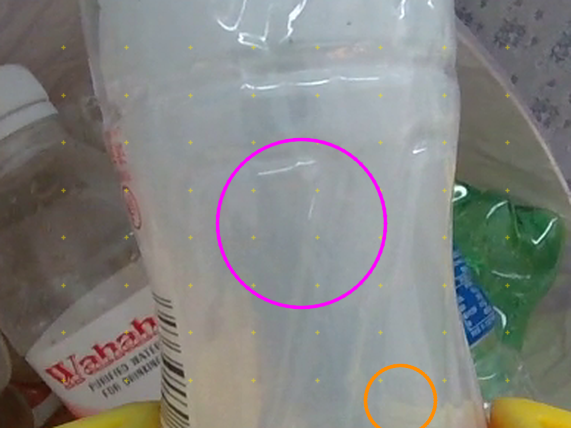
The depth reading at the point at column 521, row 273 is 21.7 centimeters.
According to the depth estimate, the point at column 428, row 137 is 7.6 centimeters from the camera.
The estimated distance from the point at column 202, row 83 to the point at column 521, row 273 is 18.4 centimeters.
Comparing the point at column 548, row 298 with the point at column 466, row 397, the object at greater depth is the point at column 548, row 298.
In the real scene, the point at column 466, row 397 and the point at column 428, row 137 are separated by 3.7 centimeters, point to point.
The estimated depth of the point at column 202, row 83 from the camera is 6.8 centimeters.
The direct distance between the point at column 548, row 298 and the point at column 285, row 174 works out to 21.3 centimeters.
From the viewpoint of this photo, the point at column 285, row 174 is 6.8 centimeters away.
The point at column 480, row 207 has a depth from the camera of 21.9 centimeters.
